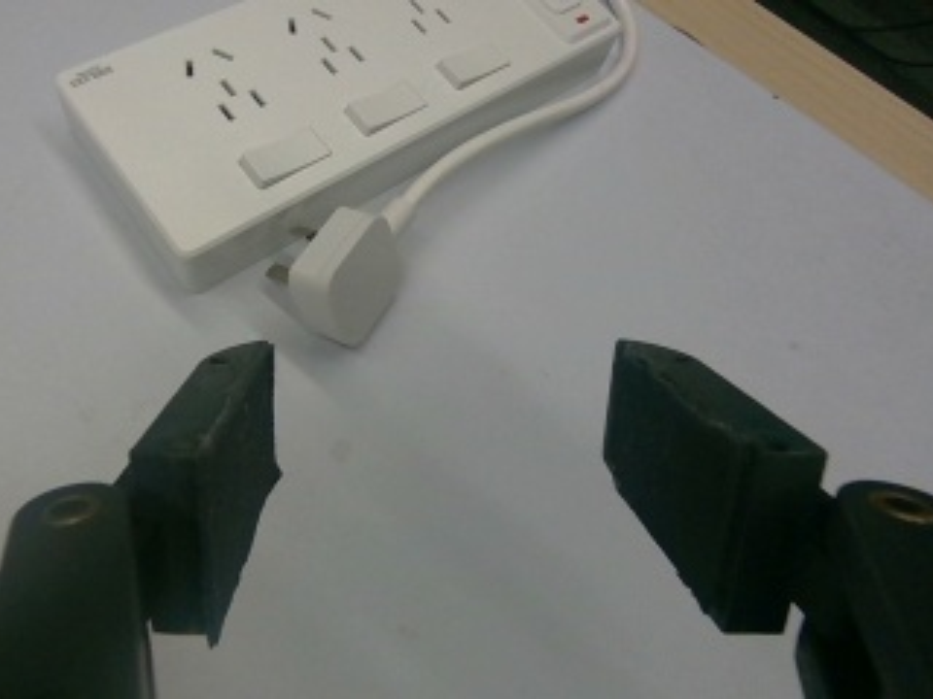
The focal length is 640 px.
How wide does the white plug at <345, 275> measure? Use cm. 4.0 centimetres
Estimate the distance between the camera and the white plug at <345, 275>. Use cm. 19.2 centimetres
